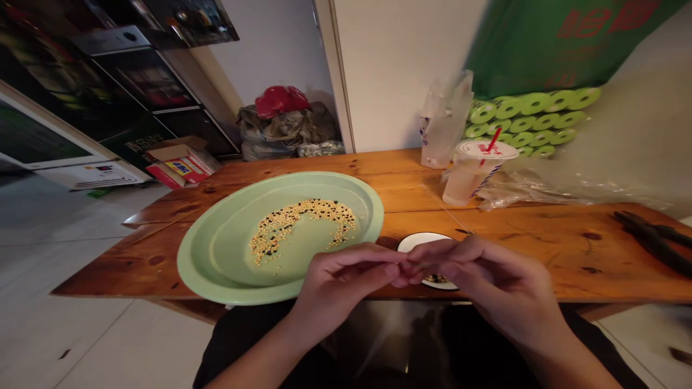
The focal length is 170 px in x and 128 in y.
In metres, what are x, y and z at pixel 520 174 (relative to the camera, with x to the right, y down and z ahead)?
(0.431, -0.075, 0.433)

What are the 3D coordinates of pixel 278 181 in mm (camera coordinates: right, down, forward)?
(-176, -50, 417)

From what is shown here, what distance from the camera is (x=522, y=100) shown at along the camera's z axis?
0.395m

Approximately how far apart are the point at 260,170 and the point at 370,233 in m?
0.637

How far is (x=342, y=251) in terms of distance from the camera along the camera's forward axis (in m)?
0.152

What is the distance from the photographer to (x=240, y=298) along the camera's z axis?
8.23 inches

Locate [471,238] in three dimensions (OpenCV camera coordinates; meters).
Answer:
(0.096, 0.044, 0.137)

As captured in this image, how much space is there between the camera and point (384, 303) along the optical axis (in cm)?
56.6

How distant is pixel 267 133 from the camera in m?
1.225

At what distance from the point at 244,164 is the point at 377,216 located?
2.538ft

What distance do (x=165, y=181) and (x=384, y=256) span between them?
2.164 m

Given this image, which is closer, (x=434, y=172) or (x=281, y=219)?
(x=281, y=219)

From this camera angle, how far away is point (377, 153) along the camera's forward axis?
2.295 feet

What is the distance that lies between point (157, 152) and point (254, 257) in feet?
5.540

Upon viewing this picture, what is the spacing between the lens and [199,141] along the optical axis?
1.500 meters

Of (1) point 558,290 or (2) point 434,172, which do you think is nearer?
(1) point 558,290

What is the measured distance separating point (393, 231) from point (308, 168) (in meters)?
0.459

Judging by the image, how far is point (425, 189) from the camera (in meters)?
0.475

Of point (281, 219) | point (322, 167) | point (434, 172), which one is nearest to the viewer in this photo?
point (281, 219)

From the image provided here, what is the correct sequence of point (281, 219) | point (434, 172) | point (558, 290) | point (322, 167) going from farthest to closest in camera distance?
point (322, 167), point (434, 172), point (281, 219), point (558, 290)

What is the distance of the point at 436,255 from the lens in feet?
0.496

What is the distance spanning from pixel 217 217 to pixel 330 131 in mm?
1187

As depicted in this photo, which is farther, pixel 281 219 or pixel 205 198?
pixel 205 198
